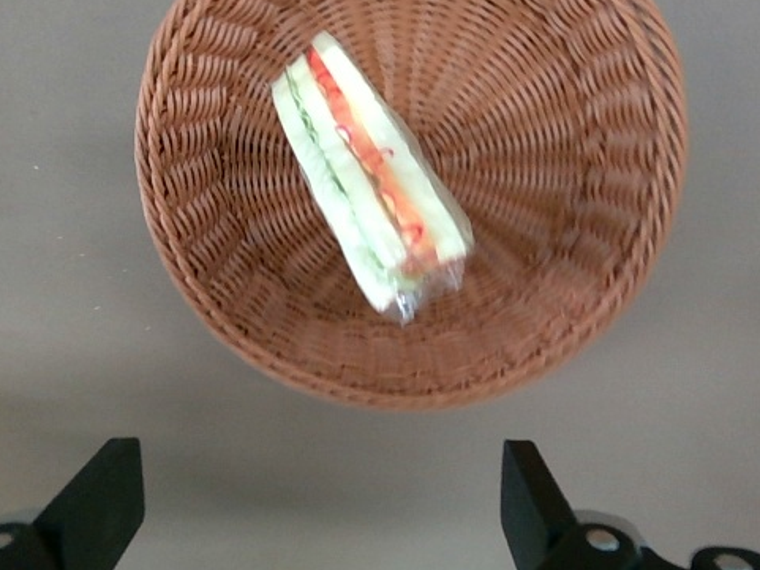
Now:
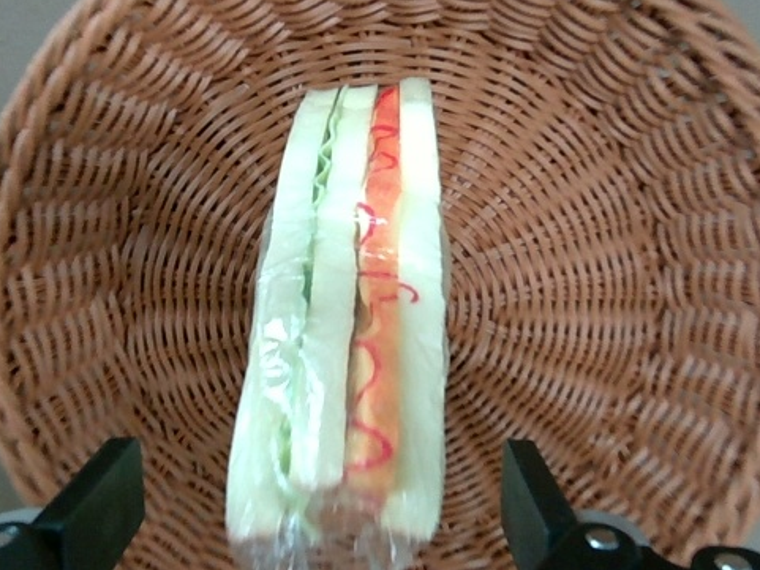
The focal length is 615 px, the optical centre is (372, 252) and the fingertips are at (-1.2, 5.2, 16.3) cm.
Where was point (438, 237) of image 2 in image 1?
[385, 116]
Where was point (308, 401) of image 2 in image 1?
[373, 234]
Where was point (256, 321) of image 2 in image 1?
[325, 214]
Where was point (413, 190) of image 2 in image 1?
[356, 101]
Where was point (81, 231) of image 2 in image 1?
[198, 176]
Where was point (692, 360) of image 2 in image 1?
[612, 131]
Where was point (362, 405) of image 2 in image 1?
[398, 219]
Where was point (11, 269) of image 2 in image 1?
[172, 210]
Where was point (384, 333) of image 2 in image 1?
[387, 180]
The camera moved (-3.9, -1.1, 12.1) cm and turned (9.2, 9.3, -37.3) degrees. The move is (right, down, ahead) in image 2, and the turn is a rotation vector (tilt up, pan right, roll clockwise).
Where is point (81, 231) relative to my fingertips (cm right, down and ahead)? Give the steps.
Same point in image 1: (198, 176)
Lens distortion: too large to triangulate
Depth by eye ≈ 23.0 cm
Right of the camera = (x − centre x) × depth / focal length = (81 − 372) × 23.0 / 615 = -10.9 cm
Down from the camera = (y − centre y) × depth / focal length = (231 − 252) × 23.0 / 615 = -0.8 cm
From the fingertips = (right, down, depth) − fingertips = (-10.9, -0.8, 23.0) − (-1.2, 5.2, 16.3) = (-9.7, -6.0, 6.7) cm
Is that point where the fingertips would close? no
